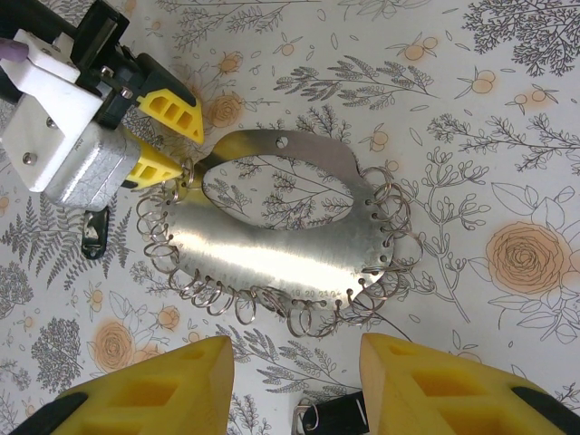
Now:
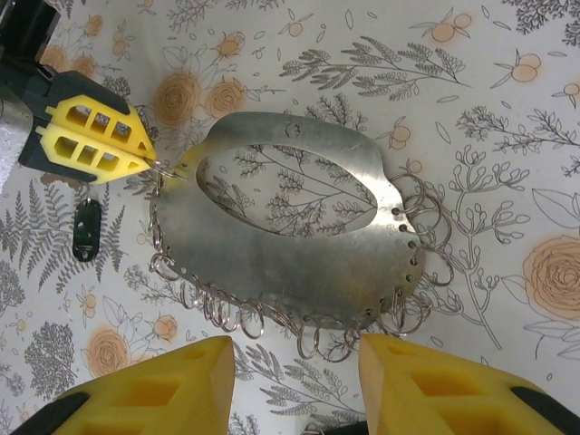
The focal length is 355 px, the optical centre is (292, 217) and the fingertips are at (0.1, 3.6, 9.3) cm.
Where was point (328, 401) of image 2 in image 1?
[319, 377]
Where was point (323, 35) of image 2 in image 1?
[312, 55]
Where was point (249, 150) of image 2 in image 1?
[247, 156]
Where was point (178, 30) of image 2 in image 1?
[183, 50]
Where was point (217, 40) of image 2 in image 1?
[218, 59]
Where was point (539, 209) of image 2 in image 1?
[498, 200]
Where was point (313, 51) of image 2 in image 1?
[303, 68]
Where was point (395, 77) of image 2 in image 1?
[374, 90]
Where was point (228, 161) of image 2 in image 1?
[227, 165]
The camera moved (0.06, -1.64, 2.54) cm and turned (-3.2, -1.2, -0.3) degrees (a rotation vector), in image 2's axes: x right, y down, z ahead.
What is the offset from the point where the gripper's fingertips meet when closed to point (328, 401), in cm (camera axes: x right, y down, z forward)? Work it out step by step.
In image 1: (319, 377)
Lens distortion: small
With the camera's turn undone = (319, 377) rotated by (3.2, 1.2, 0.3) degrees = (325, 354)
Parallax in y = 354 - 401 = -47 px
Pixels from centre = 354 - 217 = 137 px
Depth = (focal length · move down - pixels from centre · move ahead) / parallax = (355 · (-1.64) - 137 · 2.54) / (-47) = (-582.2 - 347.98) / (-47) = -930.18 / (-47) = 19.8 cm
Right of the camera = (x - centre x) · depth / focal length = (328 - 292) · 19.8 / 355 = 2.0 cm
Down from the camera = (y - centre y) · depth / focal length = (401 - 217) · 19.8 / 355 = 10.3 cm
From the fingertips = (right, down, depth) - fingertips = (2.0, 10.3, 19.8) - (0.1, 3.6, 9.3) = (1.9, 6.7, 10.5) cm
Between the fingers? no
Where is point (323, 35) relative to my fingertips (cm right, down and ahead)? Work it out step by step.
In image 1: (312, 55)
Lens distortion: small
With the camera's turn undone = (312, 55) rotated by (3.2, 1.2, 0.3) degrees = (321, 30)
Parallax in y = 30 - 35 = -5 px, too small to triangulate
Depth ≈ 22.0 cm
Right of the camera = (x - centre x) · depth / focal length = (323 - 292) · 22.0 / 355 = 1.9 cm
Down from the camera = (y - centre y) · depth / focal length = (35 - 217) · 22.0 / 355 = -11.3 cm
From the fingertips = (right, down, depth) - fingertips = (1.9, -11.3, 22.0) - (0.1, 3.6, 9.3) = (1.8, -14.9, 12.7) cm
Between the fingers? no
